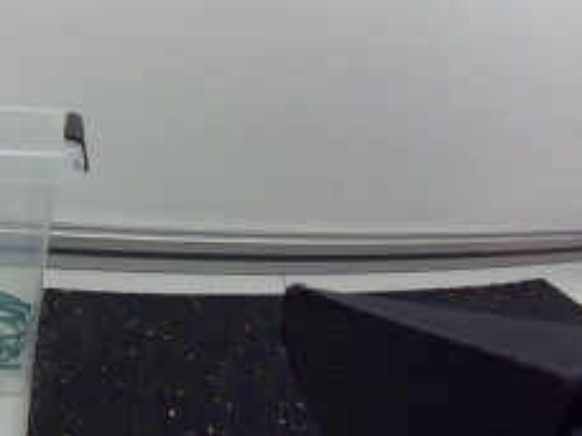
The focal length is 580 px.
Prompt: Work out how far the spot at (65,215) is from the camera's viewpoint. (in cm) A rough figure will do.
Response: That's 60 cm.

Prompt: Work out how far the spot at (412,212) is from the camera's viewpoint. (in cm) A rough figure will do.
Response: That's 77 cm.

Prompt: Work out how far the spot at (307,49) is from the camera's viewpoint. (in cm) A rough figure will do.
Response: That's 65 cm.

Prompt: Work out how far the spot at (509,3) is from the camera's viewpoint. (in cm) A rough figure will do.
Response: That's 73 cm.

Prompt: Work out how far the spot at (570,26) is from the camera's viewpoint. (in cm) A rough figure will do.
Response: That's 79 cm.

Prompt: Work out how far the spot at (128,108) is from the camera's viewpoint. (in cm) A rough figure will do.
Response: That's 59 cm.

